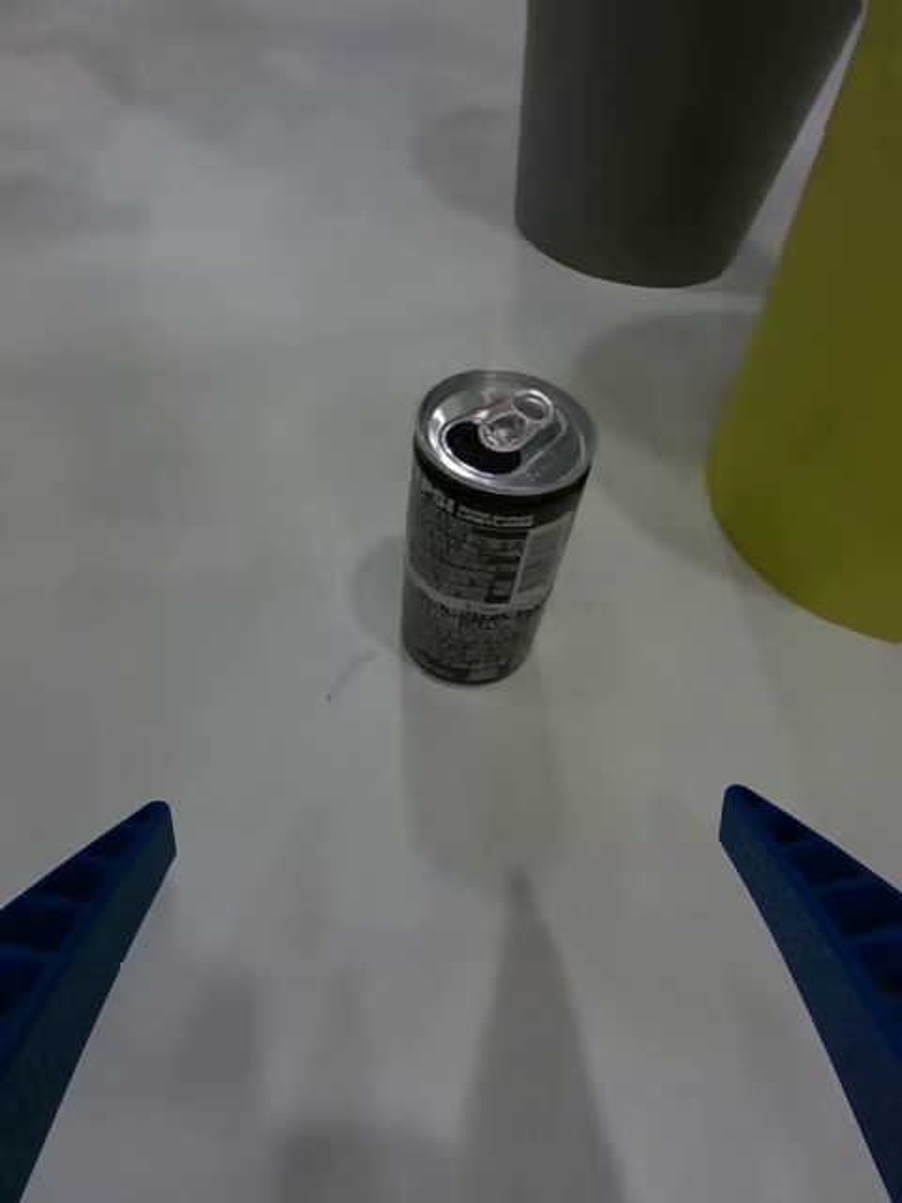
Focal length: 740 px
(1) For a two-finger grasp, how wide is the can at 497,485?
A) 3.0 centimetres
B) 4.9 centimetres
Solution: B)
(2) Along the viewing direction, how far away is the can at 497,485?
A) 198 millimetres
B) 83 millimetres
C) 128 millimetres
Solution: A)
